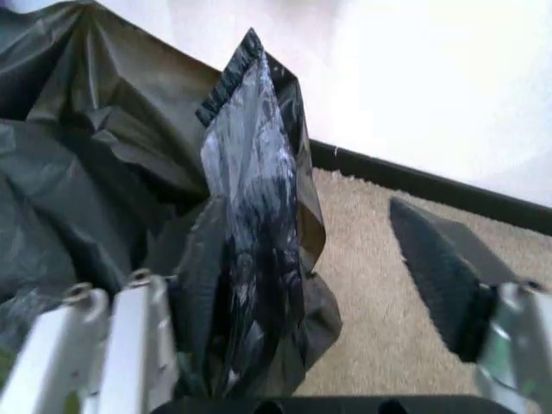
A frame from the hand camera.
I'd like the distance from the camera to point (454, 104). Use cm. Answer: I'd estimate 51.6 centimetres.
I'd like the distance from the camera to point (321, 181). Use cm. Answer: I'd estimate 62.1 centimetres.
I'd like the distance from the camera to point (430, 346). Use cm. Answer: I'd estimate 46.8 centimetres.
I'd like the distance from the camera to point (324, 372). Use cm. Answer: I'd estimate 43.3 centimetres.
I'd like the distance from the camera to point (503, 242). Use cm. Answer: I'd estimate 59.1 centimetres.
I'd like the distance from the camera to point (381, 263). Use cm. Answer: I'd estimate 53.4 centimetres.
